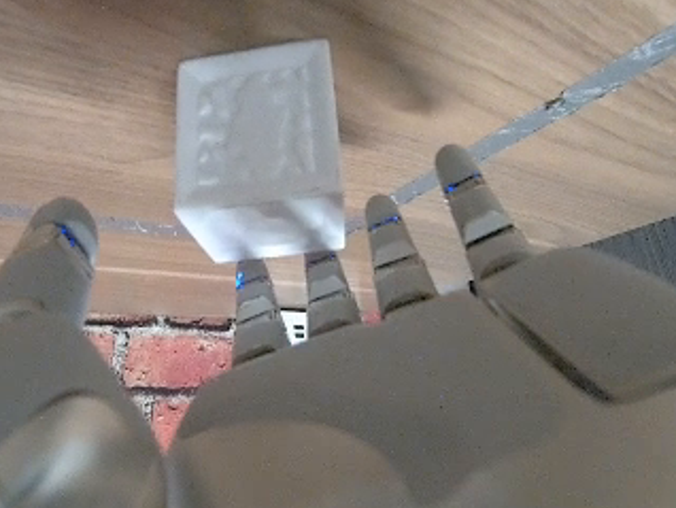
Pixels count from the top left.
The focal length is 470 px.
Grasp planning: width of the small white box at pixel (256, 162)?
5.2 centimeters
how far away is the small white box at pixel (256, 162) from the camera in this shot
14.7 centimeters
